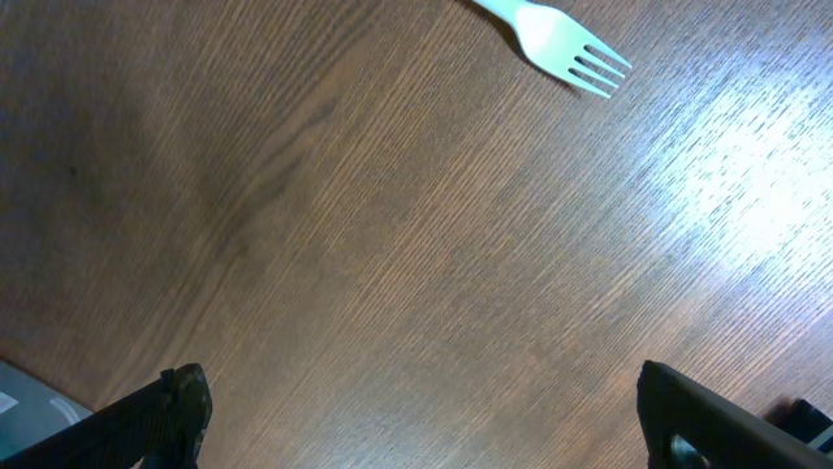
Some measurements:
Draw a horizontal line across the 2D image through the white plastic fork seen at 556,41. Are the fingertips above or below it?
below
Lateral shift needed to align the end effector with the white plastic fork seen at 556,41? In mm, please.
right: 69 mm
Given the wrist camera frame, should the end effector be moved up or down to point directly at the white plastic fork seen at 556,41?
up
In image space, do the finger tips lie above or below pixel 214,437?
above
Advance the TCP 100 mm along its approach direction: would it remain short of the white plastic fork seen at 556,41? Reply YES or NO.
YES
